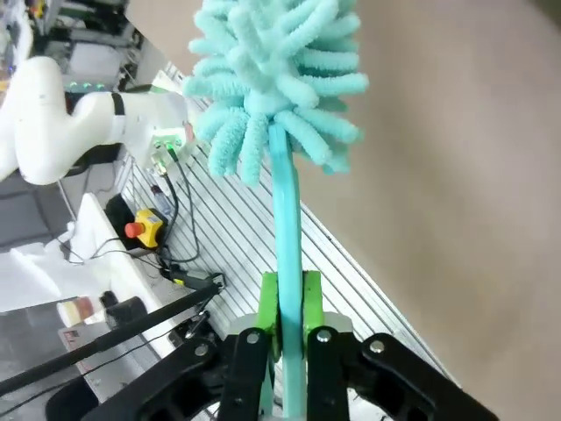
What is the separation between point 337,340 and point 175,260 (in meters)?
0.785

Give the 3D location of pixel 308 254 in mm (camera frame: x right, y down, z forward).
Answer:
(53, 74, 610)

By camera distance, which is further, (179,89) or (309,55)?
(179,89)

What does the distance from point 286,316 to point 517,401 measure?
45.0cm

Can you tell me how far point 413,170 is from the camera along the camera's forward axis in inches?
13.78

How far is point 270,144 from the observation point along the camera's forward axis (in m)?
0.108

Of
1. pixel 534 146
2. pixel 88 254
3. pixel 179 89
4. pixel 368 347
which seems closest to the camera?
pixel 368 347

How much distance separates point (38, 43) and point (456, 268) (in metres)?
2.265

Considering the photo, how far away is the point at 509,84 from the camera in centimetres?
26.7

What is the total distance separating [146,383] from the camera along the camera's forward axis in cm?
8.1

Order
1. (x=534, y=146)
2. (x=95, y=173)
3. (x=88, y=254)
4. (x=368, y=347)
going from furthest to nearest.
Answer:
(x=95, y=173)
(x=88, y=254)
(x=534, y=146)
(x=368, y=347)

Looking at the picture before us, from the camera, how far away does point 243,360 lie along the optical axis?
9.0 centimetres

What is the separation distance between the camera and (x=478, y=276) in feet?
1.075

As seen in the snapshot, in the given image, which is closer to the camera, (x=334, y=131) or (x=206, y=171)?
(x=334, y=131)

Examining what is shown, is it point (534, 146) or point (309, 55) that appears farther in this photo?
point (534, 146)

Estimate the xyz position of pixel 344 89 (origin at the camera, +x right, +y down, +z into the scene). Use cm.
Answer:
(2.2, -4.4, 10.2)

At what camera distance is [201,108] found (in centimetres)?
68.3

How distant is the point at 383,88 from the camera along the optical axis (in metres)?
0.348

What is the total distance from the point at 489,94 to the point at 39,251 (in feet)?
3.726

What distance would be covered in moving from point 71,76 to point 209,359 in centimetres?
224.9

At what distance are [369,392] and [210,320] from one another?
761mm

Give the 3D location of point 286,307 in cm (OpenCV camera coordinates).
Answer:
(0.2, 3.5, 11.9)

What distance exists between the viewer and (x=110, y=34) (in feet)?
5.394
